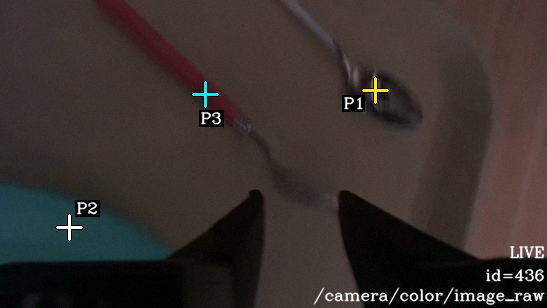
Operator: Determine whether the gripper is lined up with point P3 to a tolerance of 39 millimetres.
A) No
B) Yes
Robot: A
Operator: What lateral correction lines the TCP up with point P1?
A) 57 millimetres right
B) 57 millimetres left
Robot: A
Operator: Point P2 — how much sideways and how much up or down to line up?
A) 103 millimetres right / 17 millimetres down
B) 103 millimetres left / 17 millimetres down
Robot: B
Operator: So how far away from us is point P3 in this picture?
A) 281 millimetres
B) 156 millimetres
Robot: B
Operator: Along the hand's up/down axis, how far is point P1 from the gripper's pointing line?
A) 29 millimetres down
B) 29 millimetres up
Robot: B
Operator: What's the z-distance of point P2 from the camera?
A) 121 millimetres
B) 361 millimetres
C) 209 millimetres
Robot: A
